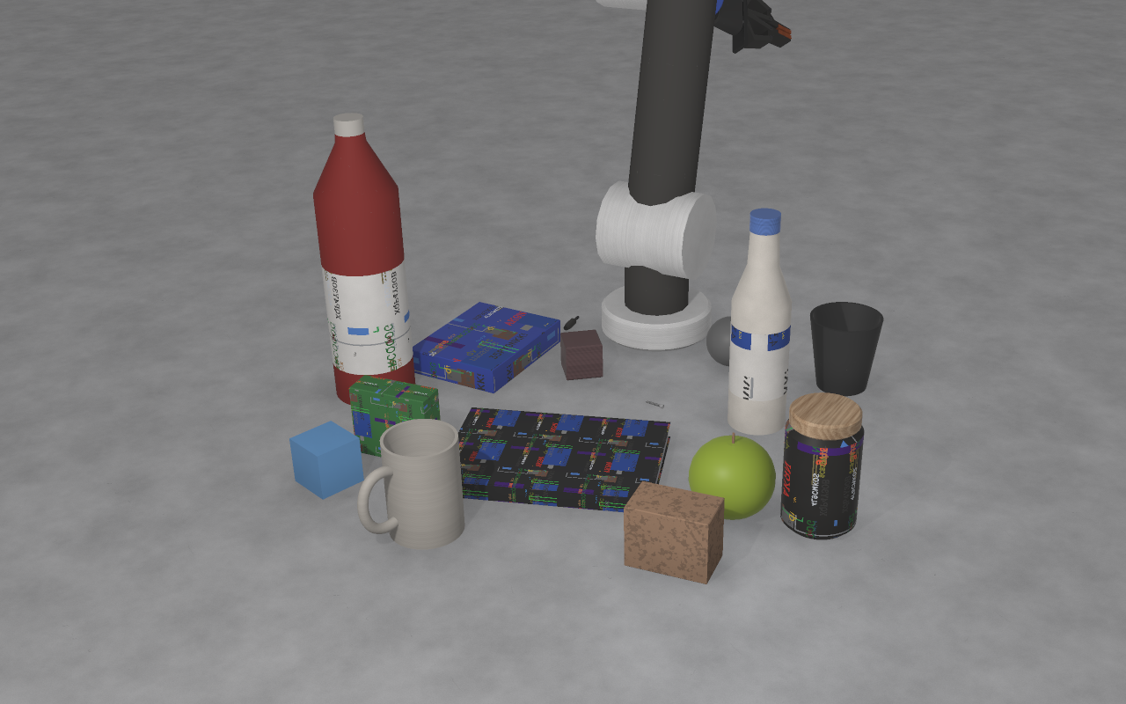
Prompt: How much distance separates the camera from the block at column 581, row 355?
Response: Approximately 145 cm.

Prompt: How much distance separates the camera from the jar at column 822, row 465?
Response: Approximately 113 cm.

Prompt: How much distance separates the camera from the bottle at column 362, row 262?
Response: Approximately 134 cm.

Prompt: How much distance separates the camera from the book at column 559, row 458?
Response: Approximately 128 cm.

